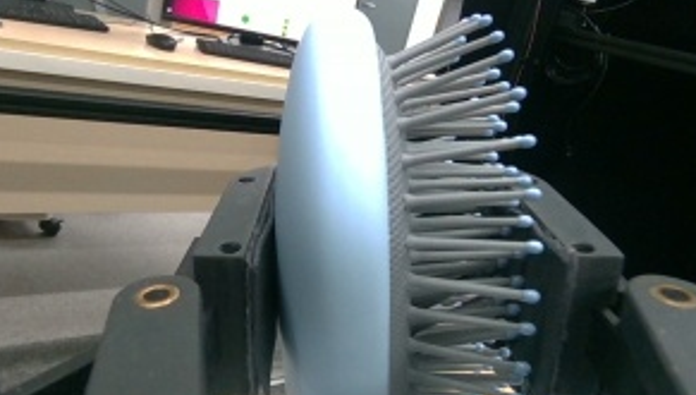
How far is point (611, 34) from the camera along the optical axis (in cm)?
125.6

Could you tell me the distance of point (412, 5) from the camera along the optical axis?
14.381 ft

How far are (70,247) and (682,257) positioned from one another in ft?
5.688

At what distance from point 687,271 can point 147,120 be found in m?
1.168

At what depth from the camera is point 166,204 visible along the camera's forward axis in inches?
55.32

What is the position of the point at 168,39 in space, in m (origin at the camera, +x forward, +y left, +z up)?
(1.322, 0.468, 0.412)

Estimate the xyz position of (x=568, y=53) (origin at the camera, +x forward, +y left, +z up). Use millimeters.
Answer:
(1335, -564, 370)

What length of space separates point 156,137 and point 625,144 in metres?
1.152

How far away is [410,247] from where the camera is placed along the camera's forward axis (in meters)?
0.085

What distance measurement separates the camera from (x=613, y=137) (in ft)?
4.227

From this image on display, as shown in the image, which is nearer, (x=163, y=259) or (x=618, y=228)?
(x=618, y=228)

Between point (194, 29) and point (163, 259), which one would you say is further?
point (163, 259)

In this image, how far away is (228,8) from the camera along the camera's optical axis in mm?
1548

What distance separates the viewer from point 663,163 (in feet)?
3.889

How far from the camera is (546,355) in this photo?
0.084m

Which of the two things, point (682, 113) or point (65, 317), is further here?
point (65, 317)

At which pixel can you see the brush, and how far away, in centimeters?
[338, 250], 7.5 centimeters

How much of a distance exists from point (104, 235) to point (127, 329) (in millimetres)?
1925
